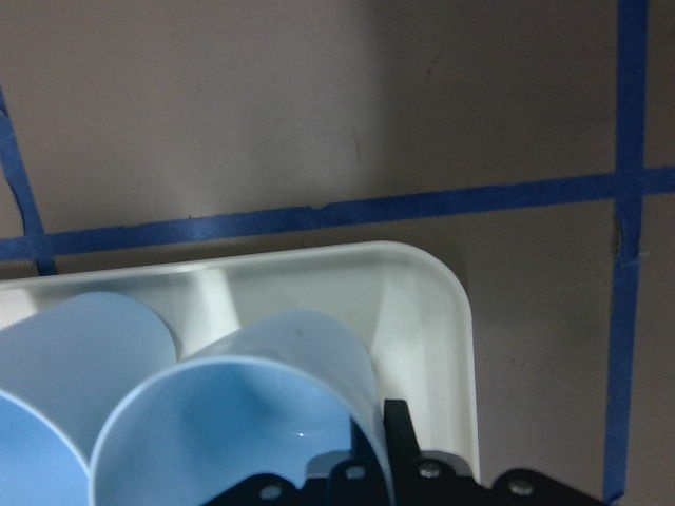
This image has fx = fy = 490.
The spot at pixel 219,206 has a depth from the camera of 20 cm.
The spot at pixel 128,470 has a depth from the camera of 14 cm.
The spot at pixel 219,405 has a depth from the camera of 19 cm.
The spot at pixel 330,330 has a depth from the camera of 19 cm.
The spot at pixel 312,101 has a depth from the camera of 18 cm.
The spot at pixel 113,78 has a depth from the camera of 19 cm.
